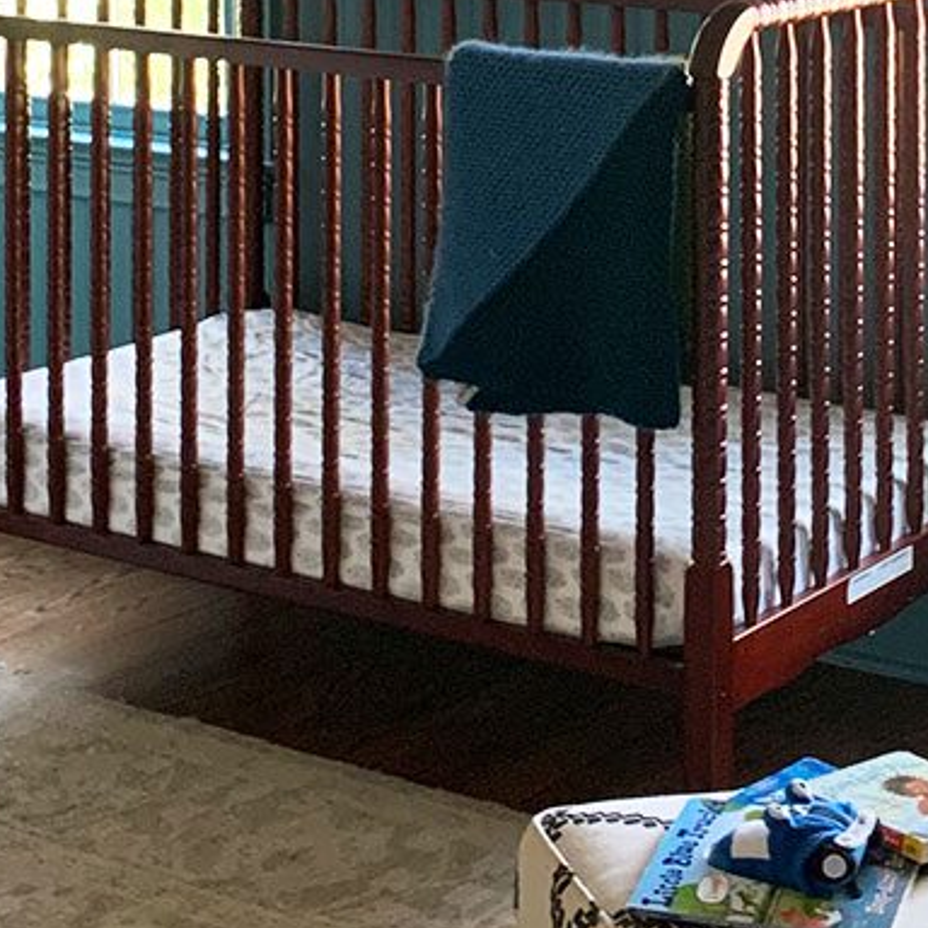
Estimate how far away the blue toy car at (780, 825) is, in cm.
215.8
